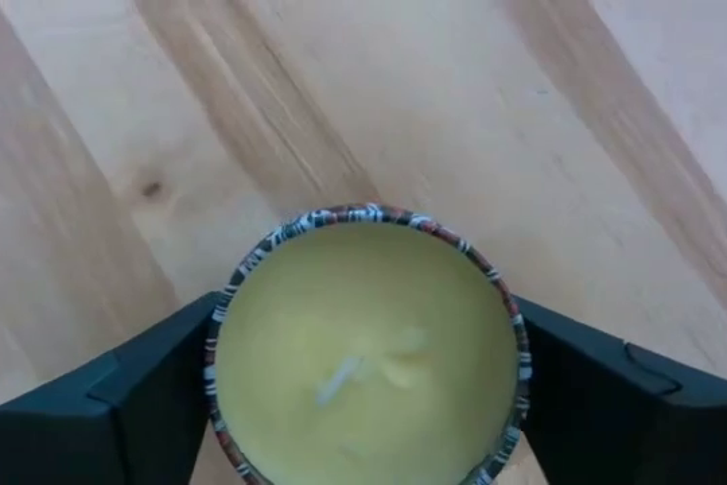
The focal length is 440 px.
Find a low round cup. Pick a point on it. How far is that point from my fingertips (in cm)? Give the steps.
Where the fingertips would meet: pixel (366, 313), depth ≈ 10.9 cm
Low round cup: pixel (365, 353), depth ≈ 8.5 cm
Forward = object depth - fingertip depth = 8.5 - 10.9 = -2.4 cm
Right of the fingertips ≈ -0.2 cm
Down from the fingertips ≈ 0.4 cm
Distance = sqrt(forward^2 + right^2 + down^2) = sqrt((-2.4)^2 + (-0.2)^2 + 0.4^2) = 2.4 cm
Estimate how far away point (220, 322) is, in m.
0.081
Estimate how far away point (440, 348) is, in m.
0.085
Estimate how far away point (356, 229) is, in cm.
8.4
